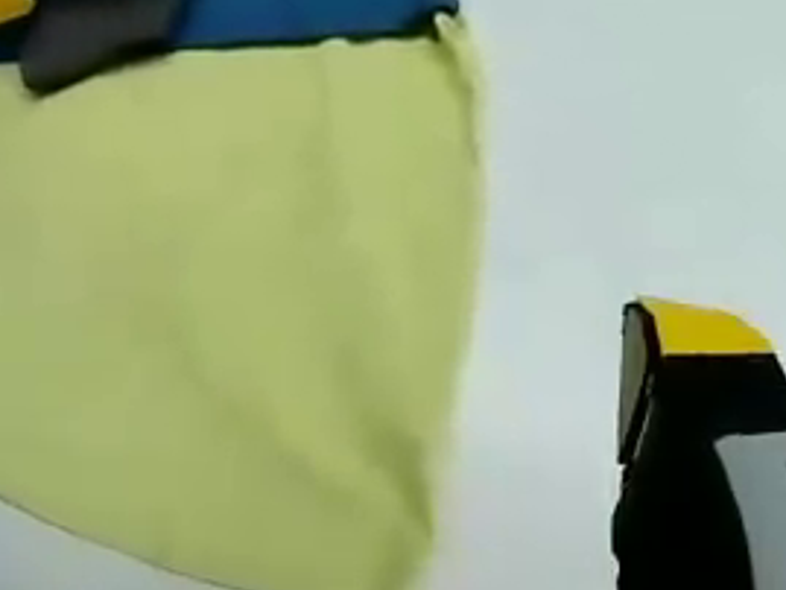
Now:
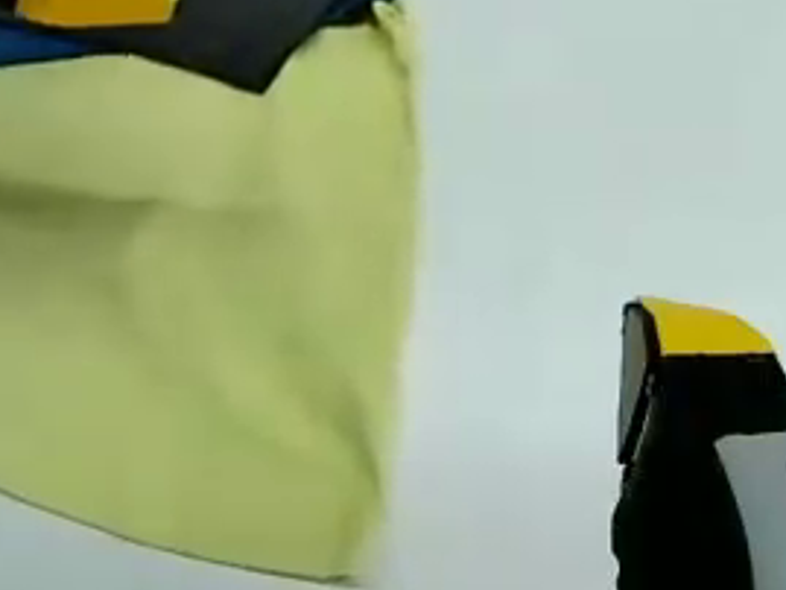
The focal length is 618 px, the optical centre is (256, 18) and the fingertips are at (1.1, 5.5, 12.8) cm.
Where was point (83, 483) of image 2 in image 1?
[113, 505]
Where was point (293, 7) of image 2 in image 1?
[348, 13]
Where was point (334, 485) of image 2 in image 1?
[378, 516]
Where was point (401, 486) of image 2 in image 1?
[453, 519]
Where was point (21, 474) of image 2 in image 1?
[46, 491]
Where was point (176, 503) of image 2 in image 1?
[213, 530]
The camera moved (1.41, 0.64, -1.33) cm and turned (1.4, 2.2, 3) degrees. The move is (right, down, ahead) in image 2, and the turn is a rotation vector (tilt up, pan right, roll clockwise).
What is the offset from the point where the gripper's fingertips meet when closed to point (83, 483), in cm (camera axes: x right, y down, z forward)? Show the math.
Match in image 1: (113, 505)
Lens distortion: too large to triangulate
Depth ≈ 15.0 cm
Right of the camera ≈ -5.5 cm
Down from the camera ≈ 14.8 cm
Offset = (right, down, depth) - fingertips = (-5.5, 14.8, 15.0) - (1.1, 5.5, 12.8) = (-6.6, 9.3, 2.2) cm
Between the fingers? no
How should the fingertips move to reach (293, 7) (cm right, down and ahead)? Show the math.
Match in image 1: (348, 13)
Lens distortion: small
Corrected for the turn = (348, 13) rotated by (-1.4, -2.2, -3) degrees = (324, 24)
Parallax in x = 324 - 293 = 31 px
Pixels from centre = 324 - 256 = 68 px
Depth = (focal length · move right - pixels from centre · move ahead) / parallax = (618 · 1.41 - 68 · (-1.33)) / 31 = (871.38 - (-90.44)) / 31 = 961.82 / 31 = 31.0 cm
Right of the camera = (x - centre x) · depth / focal length = (293 - 256) · 31.0 / 618 = 1.9 cm
Down from the camera = (y - centre y) · depth / focal length = (7 - 18) · 31.0 / 618 = -0.6 cm
Offset = (right, down, depth) - fingertips = (1.9, -0.6, 31.0) - (1.1, 5.5, 12.8) = (0.8, -6.1, 18.2) cm
Between the fingers? no
